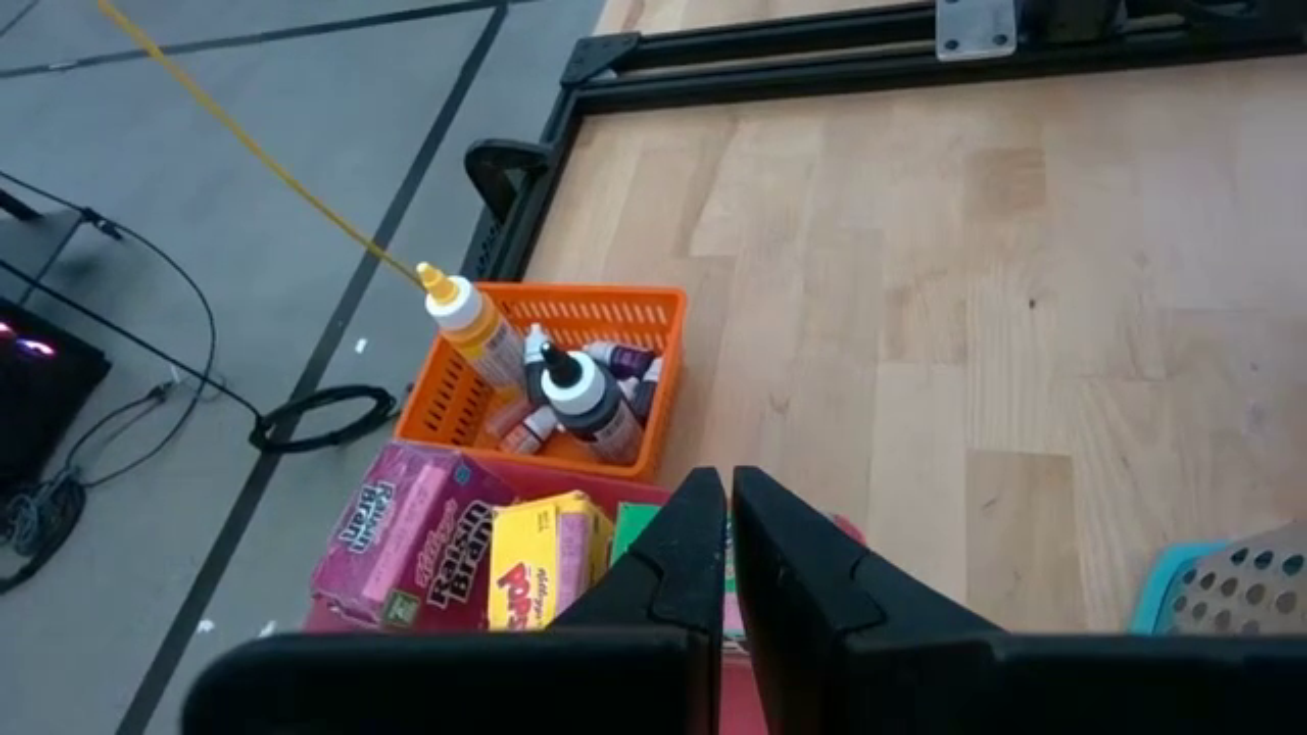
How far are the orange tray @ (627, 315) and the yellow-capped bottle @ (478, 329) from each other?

85 millimetres

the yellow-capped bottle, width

31 millimetres

